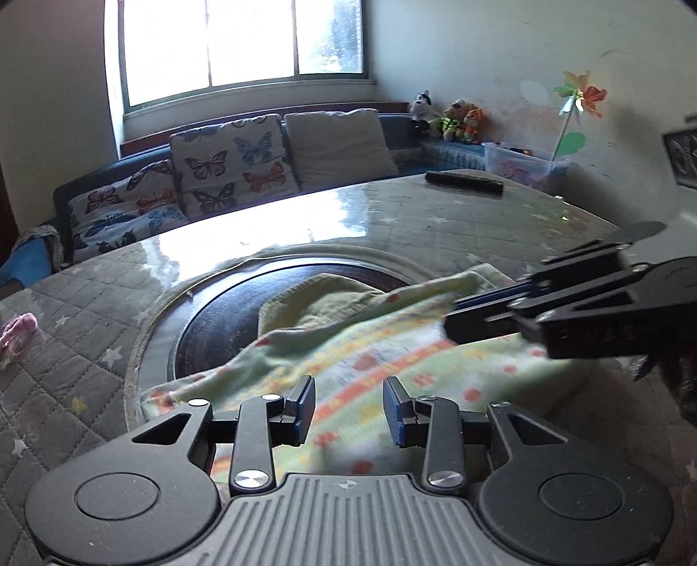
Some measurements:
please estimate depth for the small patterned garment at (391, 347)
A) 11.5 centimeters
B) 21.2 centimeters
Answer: B
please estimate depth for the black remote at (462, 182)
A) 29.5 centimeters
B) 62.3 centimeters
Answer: B
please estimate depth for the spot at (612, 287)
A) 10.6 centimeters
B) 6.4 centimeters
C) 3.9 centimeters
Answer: A
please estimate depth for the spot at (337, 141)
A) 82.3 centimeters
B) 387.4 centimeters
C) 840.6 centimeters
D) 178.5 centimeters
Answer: D
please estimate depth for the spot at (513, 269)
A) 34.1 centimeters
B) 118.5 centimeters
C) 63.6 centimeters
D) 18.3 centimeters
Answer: A
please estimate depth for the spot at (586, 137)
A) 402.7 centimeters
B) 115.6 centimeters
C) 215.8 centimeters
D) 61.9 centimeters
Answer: B
